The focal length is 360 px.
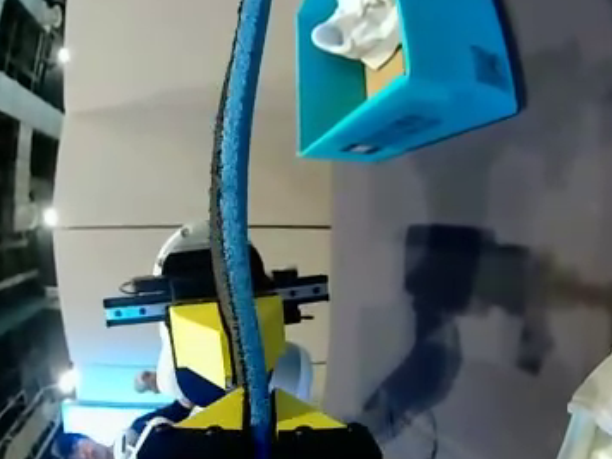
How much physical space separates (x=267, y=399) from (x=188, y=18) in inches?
77.53

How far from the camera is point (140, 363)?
177.1 cm

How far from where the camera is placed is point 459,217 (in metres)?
0.424

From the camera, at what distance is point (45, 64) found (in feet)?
14.156

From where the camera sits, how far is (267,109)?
1800 mm

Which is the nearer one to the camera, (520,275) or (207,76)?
(520,275)

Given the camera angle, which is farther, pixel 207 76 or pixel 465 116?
pixel 207 76

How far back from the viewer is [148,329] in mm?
1757

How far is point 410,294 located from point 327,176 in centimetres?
143.1

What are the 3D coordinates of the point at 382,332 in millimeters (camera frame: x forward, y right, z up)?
(614, 139, -180)

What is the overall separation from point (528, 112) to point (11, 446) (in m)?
6.270

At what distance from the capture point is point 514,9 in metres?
0.290

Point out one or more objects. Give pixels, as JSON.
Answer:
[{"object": "insole", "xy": [246, 129]}]

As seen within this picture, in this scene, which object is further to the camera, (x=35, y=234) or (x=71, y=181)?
(x=35, y=234)

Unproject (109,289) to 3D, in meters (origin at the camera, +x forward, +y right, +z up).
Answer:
(1.677, -1.027, -0.306)

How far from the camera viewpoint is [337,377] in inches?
31.73

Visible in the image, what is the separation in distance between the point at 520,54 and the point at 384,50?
0.275 m

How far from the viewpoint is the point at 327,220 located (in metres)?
1.925
